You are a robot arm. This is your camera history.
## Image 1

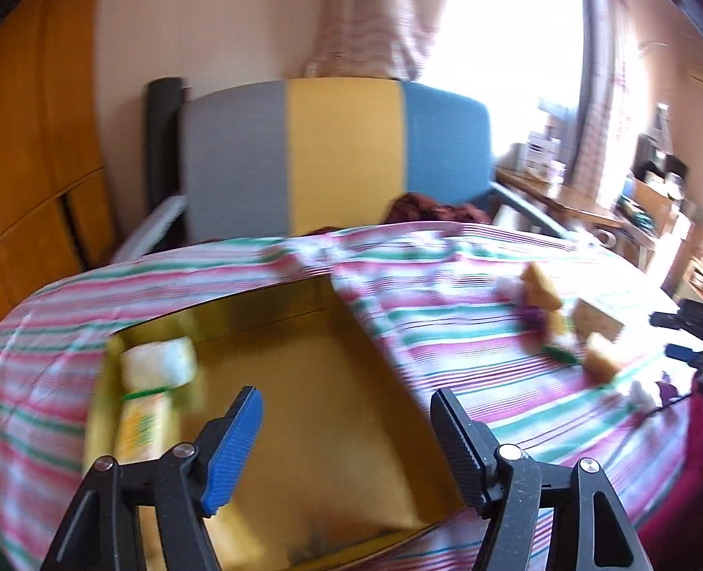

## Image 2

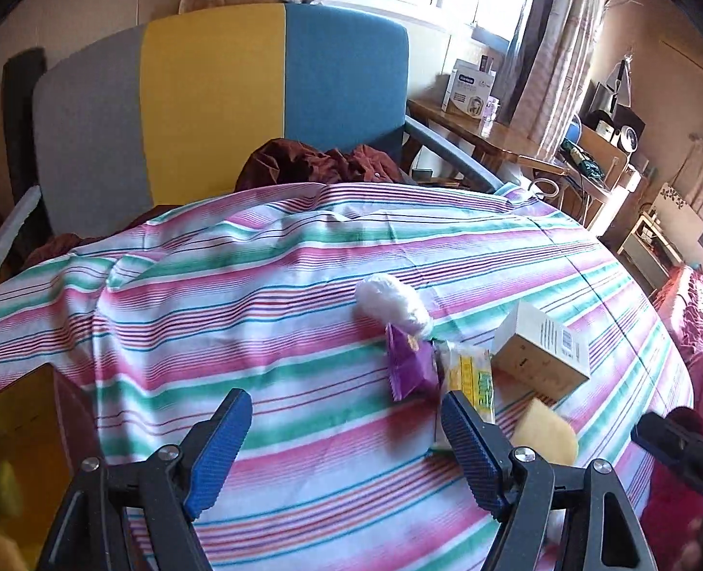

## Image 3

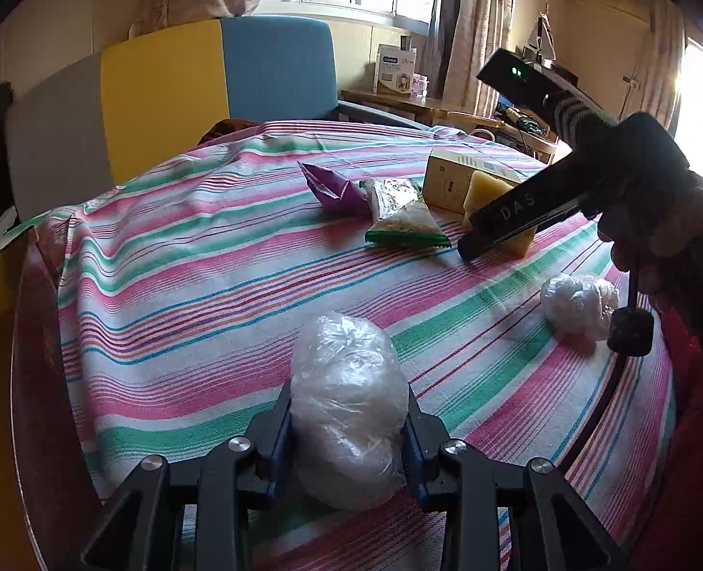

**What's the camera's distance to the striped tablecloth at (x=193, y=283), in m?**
0.170

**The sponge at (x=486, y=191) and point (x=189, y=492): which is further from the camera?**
sponge at (x=486, y=191)

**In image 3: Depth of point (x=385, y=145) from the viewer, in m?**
0.445

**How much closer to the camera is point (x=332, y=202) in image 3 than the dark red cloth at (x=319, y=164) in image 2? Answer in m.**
0.287

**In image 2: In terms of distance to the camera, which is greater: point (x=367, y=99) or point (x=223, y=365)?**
point (x=367, y=99)

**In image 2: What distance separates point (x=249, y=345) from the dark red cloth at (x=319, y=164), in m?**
0.393

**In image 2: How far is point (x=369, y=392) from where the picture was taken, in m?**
0.220

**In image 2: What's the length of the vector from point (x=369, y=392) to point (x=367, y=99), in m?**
0.811

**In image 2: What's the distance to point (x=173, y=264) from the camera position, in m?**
0.262

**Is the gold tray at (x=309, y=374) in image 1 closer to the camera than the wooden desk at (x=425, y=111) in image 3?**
yep

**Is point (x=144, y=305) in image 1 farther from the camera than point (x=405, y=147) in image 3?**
nope

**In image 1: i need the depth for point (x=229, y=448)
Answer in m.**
0.073

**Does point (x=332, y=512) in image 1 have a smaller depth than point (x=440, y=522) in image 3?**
nope

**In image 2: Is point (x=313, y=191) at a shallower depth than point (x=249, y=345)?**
nope

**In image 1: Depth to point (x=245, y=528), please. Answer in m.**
0.158

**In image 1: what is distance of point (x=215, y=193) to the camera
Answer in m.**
0.892

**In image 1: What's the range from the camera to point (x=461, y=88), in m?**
1.093

